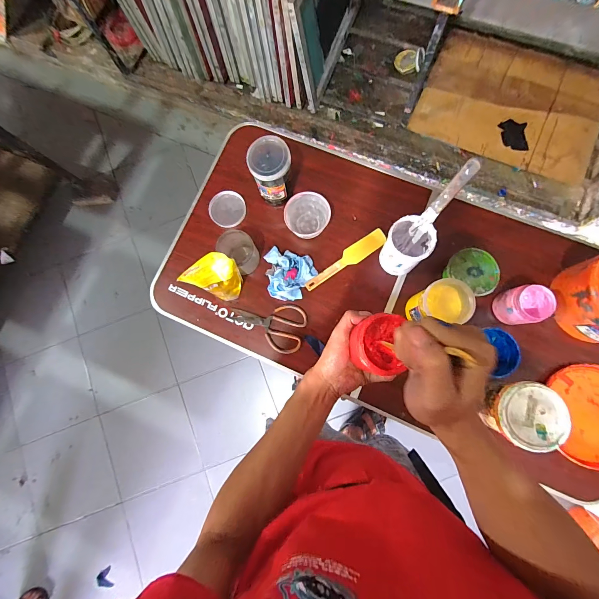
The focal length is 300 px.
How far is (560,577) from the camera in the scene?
0.864ft

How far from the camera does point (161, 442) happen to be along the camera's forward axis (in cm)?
145.5

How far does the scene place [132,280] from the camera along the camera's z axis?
61.37 inches

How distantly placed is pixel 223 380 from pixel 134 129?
1.443 meters

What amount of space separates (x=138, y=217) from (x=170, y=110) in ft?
1.969

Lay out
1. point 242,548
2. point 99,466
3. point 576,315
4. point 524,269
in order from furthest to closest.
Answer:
point 99,466 → point 524,269 → point 576,315 → point 242,548

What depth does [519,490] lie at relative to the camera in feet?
0.890

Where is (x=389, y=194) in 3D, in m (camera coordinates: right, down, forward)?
(0.245, -0.286, 0.826)

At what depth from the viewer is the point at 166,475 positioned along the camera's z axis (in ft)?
4.717

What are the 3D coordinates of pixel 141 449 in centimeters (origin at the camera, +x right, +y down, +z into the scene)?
(-74.1, 70.5, 141.9)

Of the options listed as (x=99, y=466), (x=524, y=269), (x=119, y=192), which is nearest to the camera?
(x=524, y=269)

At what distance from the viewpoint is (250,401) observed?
141.4 cm

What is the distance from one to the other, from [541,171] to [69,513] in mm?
2629

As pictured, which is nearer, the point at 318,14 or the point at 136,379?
the point at 318,14

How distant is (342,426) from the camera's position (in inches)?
54.84

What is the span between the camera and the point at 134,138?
5.439ft

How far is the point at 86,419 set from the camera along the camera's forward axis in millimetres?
1447

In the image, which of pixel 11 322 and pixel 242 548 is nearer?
pixel 242 548

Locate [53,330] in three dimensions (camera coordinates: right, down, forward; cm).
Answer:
(-120.2, 15.0, 147.7)

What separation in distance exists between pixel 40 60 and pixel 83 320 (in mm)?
1502

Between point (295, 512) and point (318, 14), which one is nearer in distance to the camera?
point (295, 512)

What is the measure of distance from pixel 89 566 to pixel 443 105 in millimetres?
2618

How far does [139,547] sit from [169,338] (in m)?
0.909
